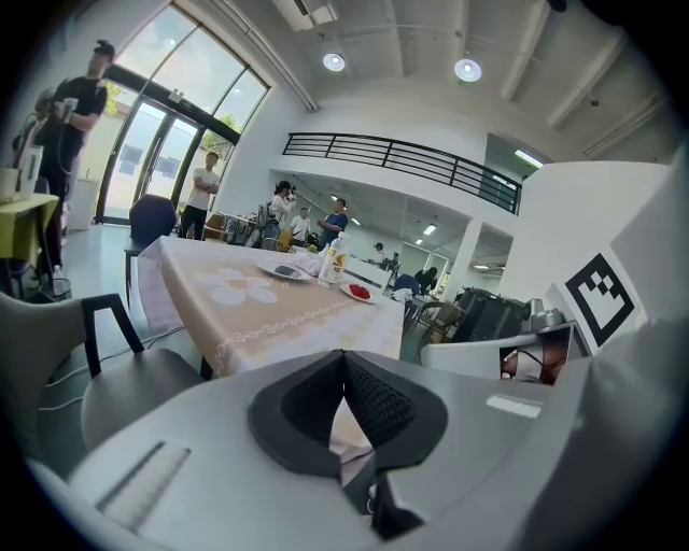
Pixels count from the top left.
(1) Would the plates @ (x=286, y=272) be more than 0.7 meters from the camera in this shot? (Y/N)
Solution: N
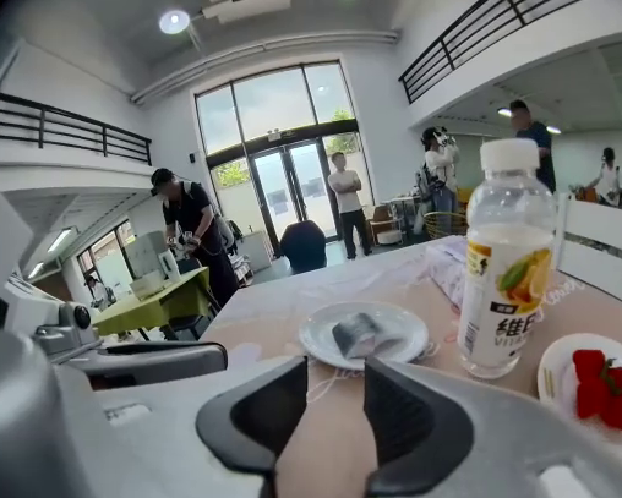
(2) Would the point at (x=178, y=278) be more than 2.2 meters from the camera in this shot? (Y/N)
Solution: N
